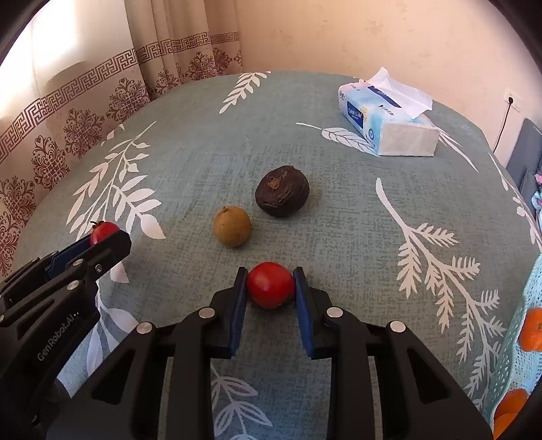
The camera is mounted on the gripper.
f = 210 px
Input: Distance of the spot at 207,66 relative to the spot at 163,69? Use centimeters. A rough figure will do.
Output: 19cm
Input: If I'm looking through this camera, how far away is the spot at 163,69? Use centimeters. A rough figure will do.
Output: 40cm
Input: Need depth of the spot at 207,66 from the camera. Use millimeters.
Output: 537mm
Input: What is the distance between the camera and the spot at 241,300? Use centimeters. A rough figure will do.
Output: 9cm
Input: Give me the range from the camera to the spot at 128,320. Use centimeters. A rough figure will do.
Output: 11cm
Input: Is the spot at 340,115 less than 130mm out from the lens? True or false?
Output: false
